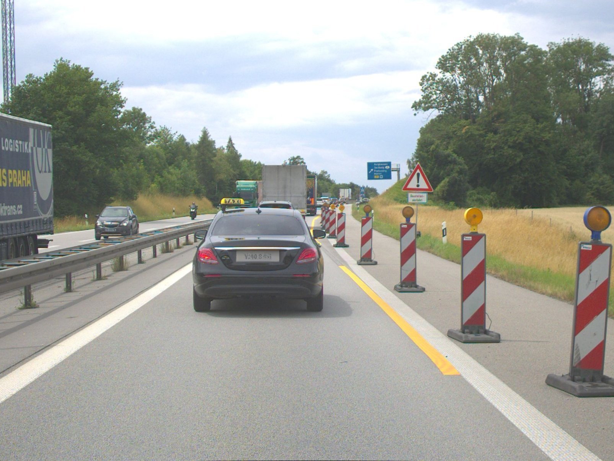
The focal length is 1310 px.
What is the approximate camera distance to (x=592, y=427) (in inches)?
358

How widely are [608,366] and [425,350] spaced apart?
7.16 feet

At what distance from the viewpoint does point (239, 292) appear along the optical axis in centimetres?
1684

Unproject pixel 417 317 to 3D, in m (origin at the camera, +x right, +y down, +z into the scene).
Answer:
(1.49, 1.16, 17.68)

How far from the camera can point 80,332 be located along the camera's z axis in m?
15.6

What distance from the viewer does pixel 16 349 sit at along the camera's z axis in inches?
561

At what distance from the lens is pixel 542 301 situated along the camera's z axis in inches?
816

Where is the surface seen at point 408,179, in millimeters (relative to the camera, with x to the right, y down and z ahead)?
(3770, -1884, 48996)

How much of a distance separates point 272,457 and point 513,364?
17.1ft

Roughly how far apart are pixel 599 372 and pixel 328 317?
23.9ft

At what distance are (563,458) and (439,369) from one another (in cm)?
436

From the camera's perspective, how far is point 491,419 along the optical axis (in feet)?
30.6

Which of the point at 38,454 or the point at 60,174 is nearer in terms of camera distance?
the point at 38,454

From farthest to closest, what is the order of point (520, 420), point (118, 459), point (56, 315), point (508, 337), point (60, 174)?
point (60, 174) > point (56, 315) > point (508, 337) > point (520, 420) > point (118, 459)

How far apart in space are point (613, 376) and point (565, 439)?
3.24 m

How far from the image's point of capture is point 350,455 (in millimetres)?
8077

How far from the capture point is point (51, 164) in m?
37.7

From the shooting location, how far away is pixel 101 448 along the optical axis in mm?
8211

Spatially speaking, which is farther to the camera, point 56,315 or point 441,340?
point 56,315

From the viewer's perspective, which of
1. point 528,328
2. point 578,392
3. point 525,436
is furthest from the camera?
point 528,328

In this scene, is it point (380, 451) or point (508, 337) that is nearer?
point (380, 451)

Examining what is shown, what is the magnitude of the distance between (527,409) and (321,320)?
7.59 m

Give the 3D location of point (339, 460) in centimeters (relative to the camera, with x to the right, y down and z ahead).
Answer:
(19, 137, 786)
